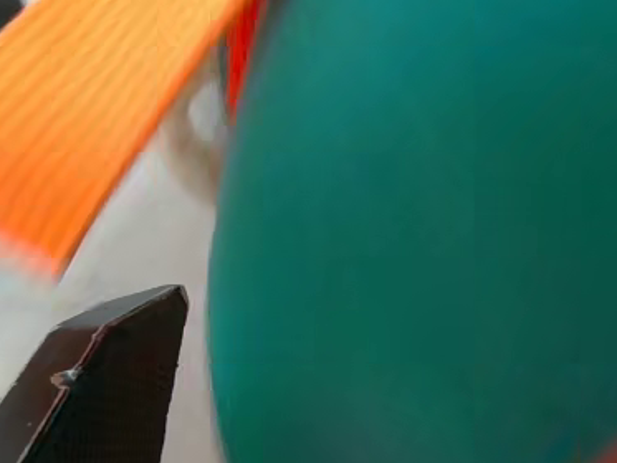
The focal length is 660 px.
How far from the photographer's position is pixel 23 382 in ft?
0.24

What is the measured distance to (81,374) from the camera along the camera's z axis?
0.07 m

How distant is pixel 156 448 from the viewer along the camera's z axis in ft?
0.29

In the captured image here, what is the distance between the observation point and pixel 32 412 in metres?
0.07

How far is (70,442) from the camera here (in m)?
0.07
